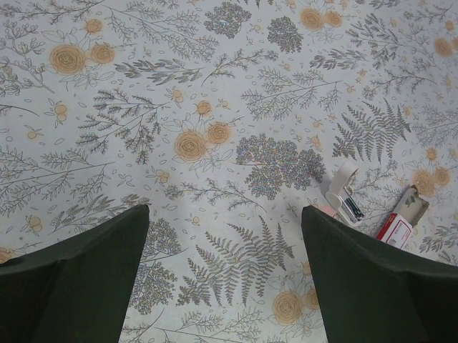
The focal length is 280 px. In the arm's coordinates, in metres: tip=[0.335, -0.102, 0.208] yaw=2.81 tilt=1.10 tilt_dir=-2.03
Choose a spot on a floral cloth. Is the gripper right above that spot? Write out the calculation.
Floral cloth: at (213, 113)
Where the gripper would land: (187, 223)
Offset right in the image ≈ 0.030 m
Offset up in the image ≈ 0.144 m
Image right, in the arm's axes = (cos(yaw), sin(yaw)) = (cos(2.81), sin(2.81)) = (-0.946, 0.326)
Image up, in the arm's axes = (-sin(yaw), cos(yaw)) = (-0.326, -0.946)
Move = offset right × image right + offset up × image up = 0.030 × (-0.946, 0.326) + 0.144 × (-0.326, -0.946) = (-0.075, -0.126) m
Target = tip + move = (0.335, -0.102) + (-0.075, -0.126) = (0.260, -0.228) m
Length of the move = √((-0.075)² + (-0.126)²) = 0.147 m
Lined up (within 0.02 m)? 0.147 ≥ 0.02, so no
